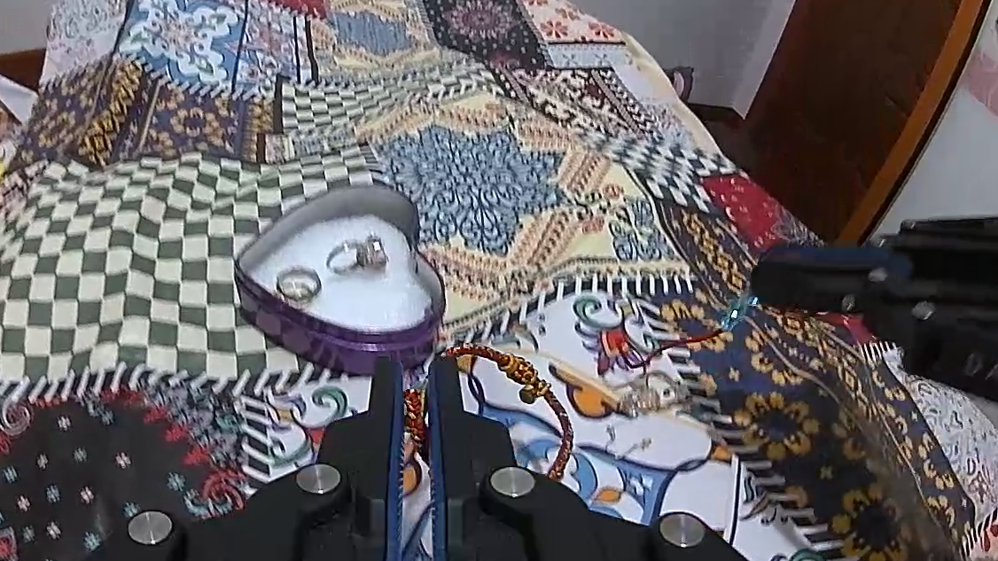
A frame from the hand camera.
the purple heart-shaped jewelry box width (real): 96 mm
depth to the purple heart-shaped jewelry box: 241 mm
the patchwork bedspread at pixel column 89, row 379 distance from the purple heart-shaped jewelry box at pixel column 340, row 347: 124 mm
